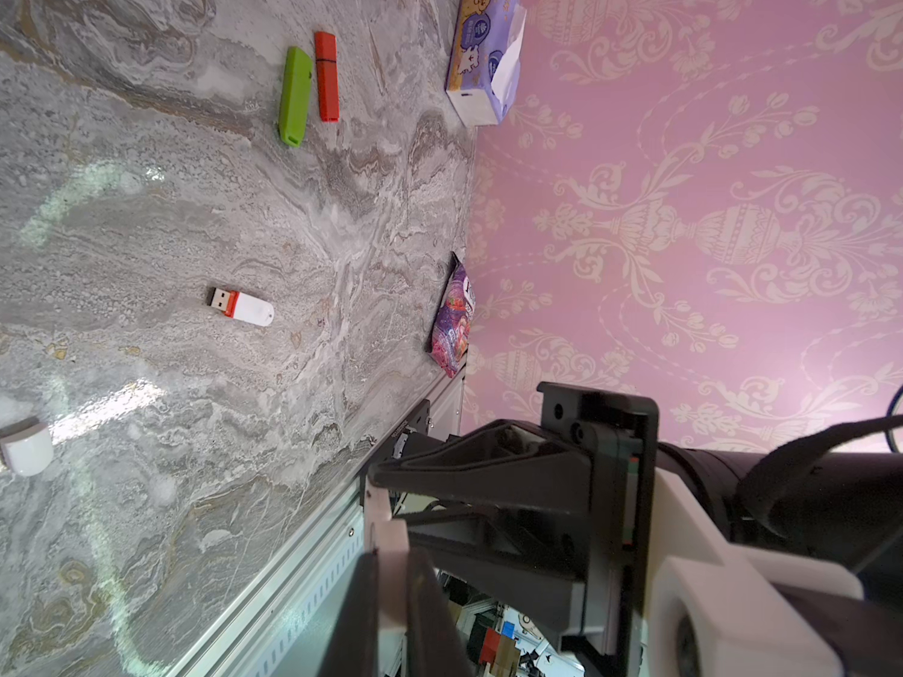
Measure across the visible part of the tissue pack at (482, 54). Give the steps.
True size ~ 8.5 cm
Opposite edges: (451, 49), (519, 60)
Apparent size = sqrt((519 - 451)**2 + (60 - 49)**2) = 69 px
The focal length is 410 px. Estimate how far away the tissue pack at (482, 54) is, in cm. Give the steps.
Depth = focal length * true size / apparent size = 410 * 8.5 / 69 = 50.5 cm
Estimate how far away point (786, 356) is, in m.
0.607
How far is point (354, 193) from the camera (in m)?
0.381
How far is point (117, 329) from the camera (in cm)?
21.3
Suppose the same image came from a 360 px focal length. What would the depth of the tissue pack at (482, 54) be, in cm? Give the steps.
Depth = focal length * true size / apparent size = 360 * 8.5 / 69 = 44.3 cm
